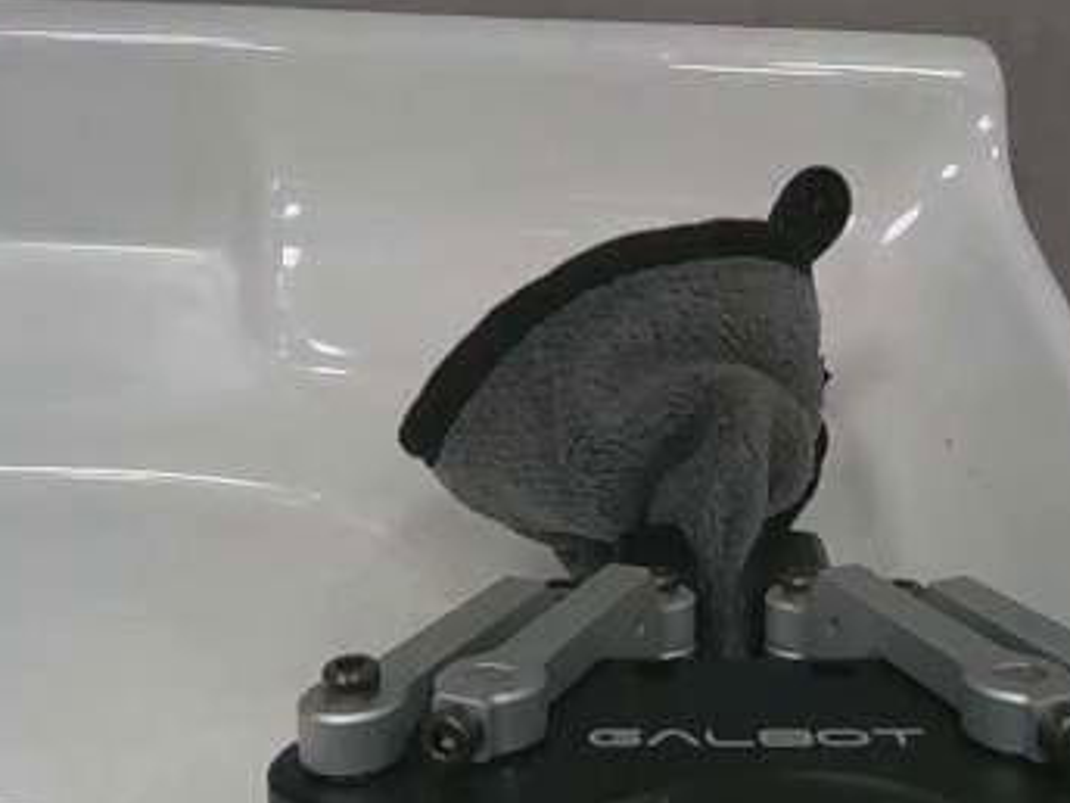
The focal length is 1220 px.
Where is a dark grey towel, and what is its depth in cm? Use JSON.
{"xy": [629, 403], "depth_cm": 18.9}
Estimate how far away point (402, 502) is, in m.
0.30
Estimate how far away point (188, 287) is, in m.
0.35
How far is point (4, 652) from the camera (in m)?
0.31
